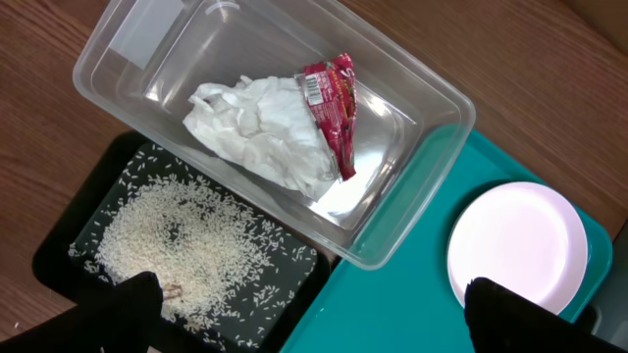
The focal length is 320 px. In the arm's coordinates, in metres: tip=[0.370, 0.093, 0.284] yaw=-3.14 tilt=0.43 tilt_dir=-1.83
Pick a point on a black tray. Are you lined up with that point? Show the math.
Black tray: at (60, 273)
Spot straight below the gripper: (286, 197)
Gap right in the image ≈ -0.254 m
Gap up in the image ≈ -0.086 m
Image right, in the arm's axes = (cos(yaw), sin(yaw)) = (cos(-3.14), sin(-3.14)) = (-1.000, -0.002)
Image up, in the arm's axes = (-sin(yaw), cos(yaw)) = (0.002, -1.000)
Move = gap right · image right + gap up · image up = -0.254 · (-1.000, -0.002) + (-0.086) · (0.002, -1.000) = (0.254, 0.087) m
Goal = tip + move = (0.370, 0.093) + (0.254, 0.087) = (0.624, 0.180) m
Distance to move = √(0.254² + 0.087²) = 0.268 m
Lined up (within 0.02 m)? 0.268 ≥ 0.02, so no
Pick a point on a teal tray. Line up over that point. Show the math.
Teal tray: at (387, 309)
Spot straight below the gripper: (286, 197)
Gap right in the image ≈ 0.127 m
Gap up in the image ≈ -0.142 m
Image right, in the arm's axes = (cos(yaw), sin(yaw)) = (cos(-3.14), sin(-3.14)) = (-1.000, -0.002)
Image up, in the arm's axes = (-sin(yaw), cos(yaw)) = (0.002, -1.000)
Move = gap right · image right + gap up · image up = 0.127 · (-1.000, -0.002) + (-0.142) · (0.002, -1.000) = (-0.127, 0.142) m
Goal = tip + move = (0.370, 0.093) + (-0.127, 0.142) = (0.243, 0.235) m
Distance to move = √((-0.127)² + 0.142²) = 0.191 m
Lined up already (within 0.02 m)? 0.191 ≥ 0.02, so no
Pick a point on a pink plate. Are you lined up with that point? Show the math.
Pink plate: at (517, 241)
Spot straight below the gripper: (286, 197)
Gap right in the image ≈ 0.298 m
Gap up in the image ≈ -0.058 m
Image right, in the arm's axes = (cos(yaw), sin(yaw)) = (cos(-3.14), sin(-3.14)) = (-1.000, -0.002)
Image up, in the arm's axes = (-sin(yaw), cos(yaw)) = (0.002, -1.000)
Move = gap right · image right + gap up · image up = 0.298 · (-1.000, -0.002) + (-0.058) · (0.002, -1.000) = (-0.298, 0.057) m
Goal = tip + move = (0.370, 0.093) + (-0.298, 0.057) = (0.072, 0.150) m
Distance to move = √((-0.298)² + 0.057²) = 0.303 m
Lined up (within 0.02 m)? 0.303 ≥ 0.02, so no
